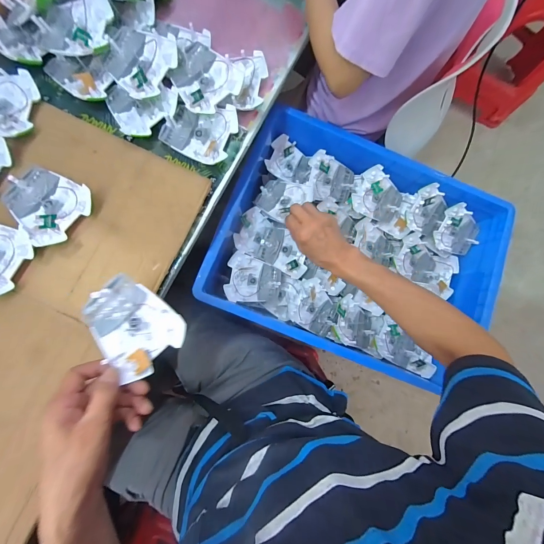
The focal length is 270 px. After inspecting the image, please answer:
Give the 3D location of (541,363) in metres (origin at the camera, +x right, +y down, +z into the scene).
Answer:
(1.304, 0.444, 1.320)

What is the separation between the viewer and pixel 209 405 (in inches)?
18.48

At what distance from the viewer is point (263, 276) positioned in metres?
0.564

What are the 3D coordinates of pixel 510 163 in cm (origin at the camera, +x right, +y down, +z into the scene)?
(116.5, -53.1, 133.3)

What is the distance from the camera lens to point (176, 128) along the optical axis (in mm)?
430

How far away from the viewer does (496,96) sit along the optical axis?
122.0 centimetres

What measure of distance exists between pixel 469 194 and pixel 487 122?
1102 mm

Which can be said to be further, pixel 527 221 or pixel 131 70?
pixel 527 221

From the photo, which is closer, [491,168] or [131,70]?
[131,70]

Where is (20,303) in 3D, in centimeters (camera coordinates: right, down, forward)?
(-34.9, 4.4, 37.8)

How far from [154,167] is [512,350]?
6.081ft

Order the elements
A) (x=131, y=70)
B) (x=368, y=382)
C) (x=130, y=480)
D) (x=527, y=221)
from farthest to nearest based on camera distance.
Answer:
(x=527, y=221), (x=368, y=382), (x=130, y=480), (x=131, y=70)

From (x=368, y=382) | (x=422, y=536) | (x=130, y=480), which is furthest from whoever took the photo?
(x=368, y=382)

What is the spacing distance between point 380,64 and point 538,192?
1373 mm

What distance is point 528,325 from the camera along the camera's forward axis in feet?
4.390

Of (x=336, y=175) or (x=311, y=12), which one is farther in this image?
(x=336, y=175)

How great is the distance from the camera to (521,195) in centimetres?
130.5

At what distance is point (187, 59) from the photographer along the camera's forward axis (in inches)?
16.38

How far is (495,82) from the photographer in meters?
1.199

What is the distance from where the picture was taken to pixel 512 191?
1.336 meters

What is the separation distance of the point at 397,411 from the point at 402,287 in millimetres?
905

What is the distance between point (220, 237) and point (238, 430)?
1.038 ft

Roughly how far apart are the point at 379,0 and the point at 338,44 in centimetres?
6.7
